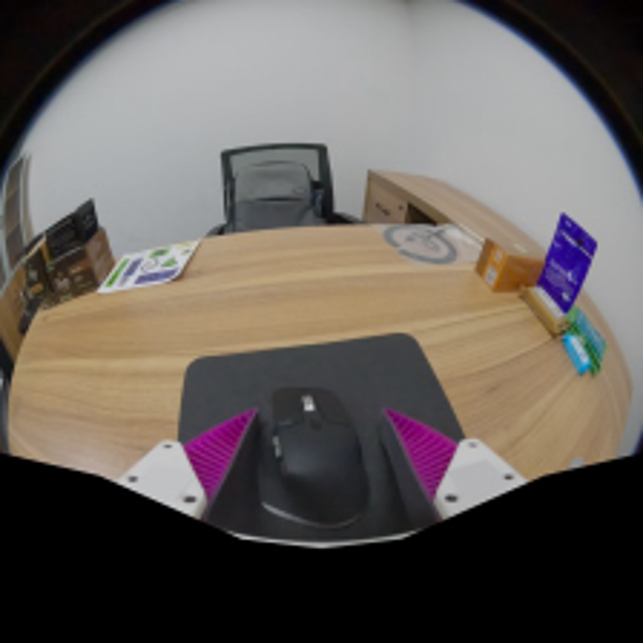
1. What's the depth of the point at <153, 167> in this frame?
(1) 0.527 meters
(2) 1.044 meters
(2)
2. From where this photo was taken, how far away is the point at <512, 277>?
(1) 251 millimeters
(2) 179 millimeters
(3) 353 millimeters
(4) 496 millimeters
(3)
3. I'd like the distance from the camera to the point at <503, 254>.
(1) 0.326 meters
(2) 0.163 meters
(1)
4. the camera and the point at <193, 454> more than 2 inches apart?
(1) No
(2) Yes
(2)
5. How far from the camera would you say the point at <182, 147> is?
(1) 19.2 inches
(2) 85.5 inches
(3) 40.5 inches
(3)
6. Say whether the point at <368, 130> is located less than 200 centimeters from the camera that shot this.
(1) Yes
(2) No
(1)
